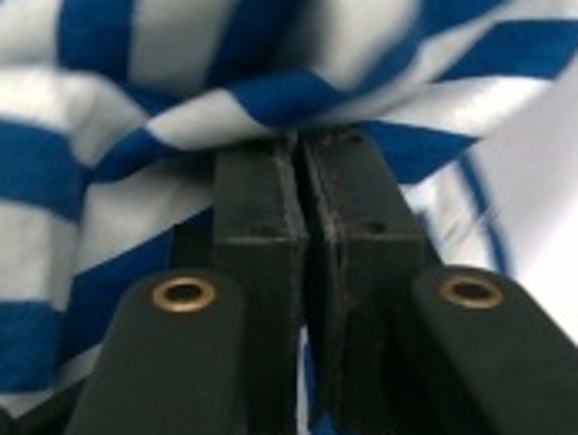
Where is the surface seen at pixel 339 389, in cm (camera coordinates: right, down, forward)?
(0.5, 1.9, 8.1)

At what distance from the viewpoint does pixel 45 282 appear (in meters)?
0.090

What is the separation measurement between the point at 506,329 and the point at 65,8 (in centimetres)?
6.4

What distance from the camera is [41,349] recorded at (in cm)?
9.1

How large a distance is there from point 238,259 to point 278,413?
1.8cm

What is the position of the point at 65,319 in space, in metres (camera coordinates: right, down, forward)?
(-0.030, 0.014, 0.096)

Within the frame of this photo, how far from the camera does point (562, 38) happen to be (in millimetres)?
105

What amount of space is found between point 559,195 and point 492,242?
0.060 feet

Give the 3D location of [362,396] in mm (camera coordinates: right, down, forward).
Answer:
(8, 20, 81)

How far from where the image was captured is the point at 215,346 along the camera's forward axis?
6.6cm

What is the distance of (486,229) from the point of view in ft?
0.455

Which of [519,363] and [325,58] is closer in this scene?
[519,363]

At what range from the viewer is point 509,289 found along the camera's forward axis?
0.247 feet

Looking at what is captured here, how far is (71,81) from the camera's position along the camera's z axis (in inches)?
3.79

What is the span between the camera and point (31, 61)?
9.2 cm

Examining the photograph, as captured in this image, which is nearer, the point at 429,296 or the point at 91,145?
the point at 429,296

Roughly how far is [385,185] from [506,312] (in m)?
0.024

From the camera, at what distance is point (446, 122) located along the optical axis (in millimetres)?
105

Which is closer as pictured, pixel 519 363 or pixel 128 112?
pixel 519 363

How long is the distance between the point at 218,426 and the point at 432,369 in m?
0.022

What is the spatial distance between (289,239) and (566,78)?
0.332 ft
